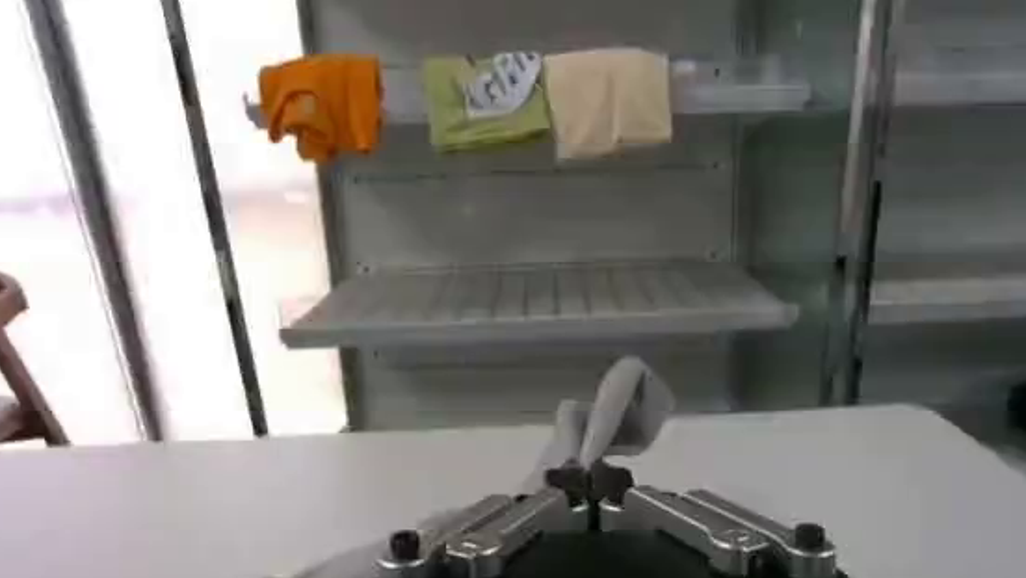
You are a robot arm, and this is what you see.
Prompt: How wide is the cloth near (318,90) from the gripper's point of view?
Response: approximately 184 millimetres

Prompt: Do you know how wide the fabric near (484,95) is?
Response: approximately 179 millimetres

